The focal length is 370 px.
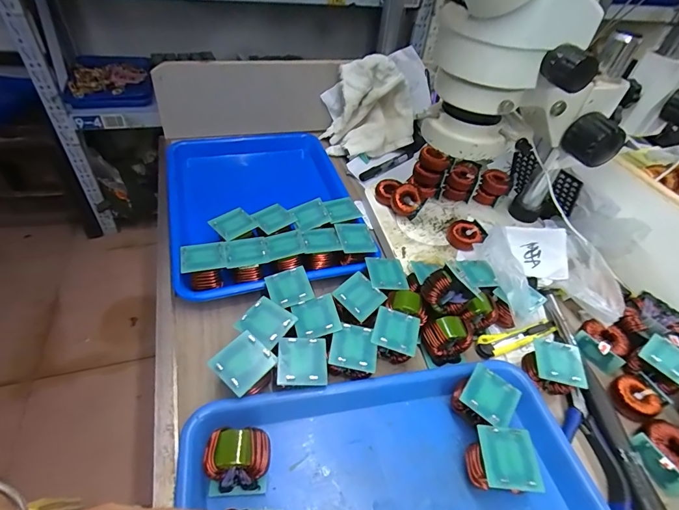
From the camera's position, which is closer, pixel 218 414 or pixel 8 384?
pixel 218 414

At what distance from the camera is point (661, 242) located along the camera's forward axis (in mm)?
463

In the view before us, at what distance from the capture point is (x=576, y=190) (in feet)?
1.742

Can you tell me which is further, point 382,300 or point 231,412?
point 382,300

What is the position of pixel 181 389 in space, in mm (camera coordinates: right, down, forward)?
(-156, 133, 370)

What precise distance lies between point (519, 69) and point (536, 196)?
0.256 m

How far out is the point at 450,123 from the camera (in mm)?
406

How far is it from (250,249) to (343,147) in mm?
310

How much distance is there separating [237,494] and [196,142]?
0.509 meters

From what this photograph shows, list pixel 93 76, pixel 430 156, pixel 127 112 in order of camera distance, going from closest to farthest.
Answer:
pixel 430 156 < pixel 127 112 < pixel 93 76

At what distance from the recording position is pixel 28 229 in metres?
1.514

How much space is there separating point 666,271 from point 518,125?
268 mm

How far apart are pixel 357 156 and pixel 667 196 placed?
0.432 meters

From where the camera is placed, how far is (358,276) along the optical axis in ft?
1.388

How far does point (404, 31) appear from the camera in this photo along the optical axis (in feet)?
4.123

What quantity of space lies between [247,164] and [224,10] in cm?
74.8

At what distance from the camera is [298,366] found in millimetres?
342

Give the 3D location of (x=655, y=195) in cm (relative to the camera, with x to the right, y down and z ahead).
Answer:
(39.0, -7.3, 46.2)

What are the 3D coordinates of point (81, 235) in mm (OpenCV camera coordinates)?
(-1070, -80, 1554)

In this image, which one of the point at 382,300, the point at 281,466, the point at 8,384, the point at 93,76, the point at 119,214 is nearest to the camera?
the point at 281,466

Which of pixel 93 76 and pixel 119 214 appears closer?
pixel 93 76

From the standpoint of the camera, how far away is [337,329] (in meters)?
0.370

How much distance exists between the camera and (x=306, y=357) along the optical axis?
35.1 cm
